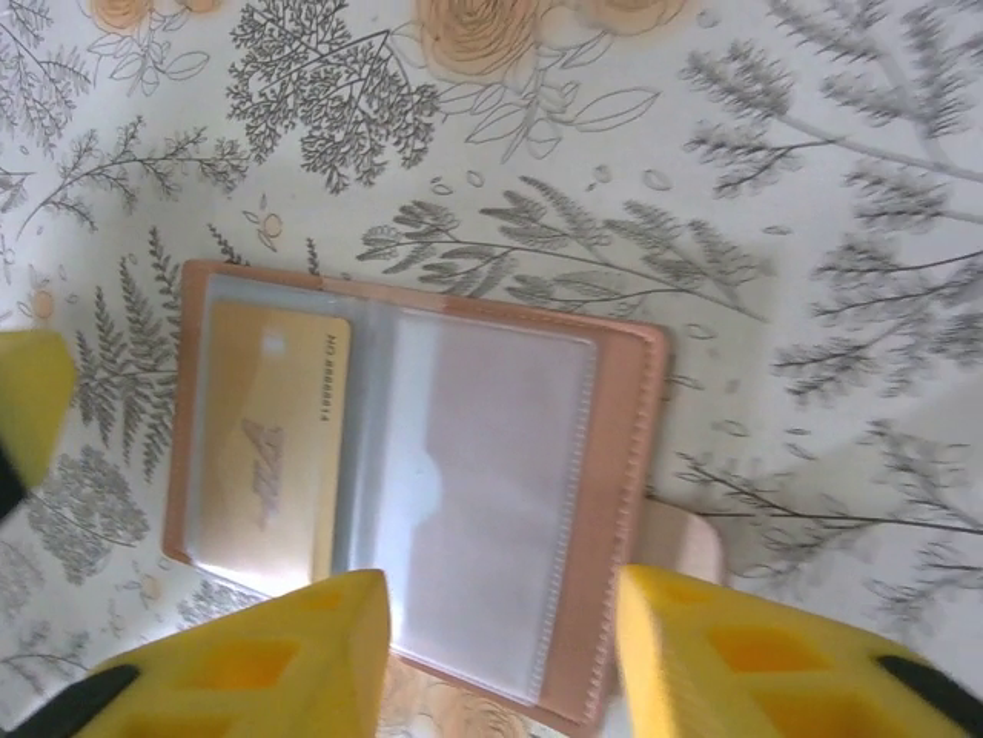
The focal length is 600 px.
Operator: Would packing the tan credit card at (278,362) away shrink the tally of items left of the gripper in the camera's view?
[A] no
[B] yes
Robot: B
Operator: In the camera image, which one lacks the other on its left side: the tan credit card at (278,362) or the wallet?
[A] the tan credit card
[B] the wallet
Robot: A
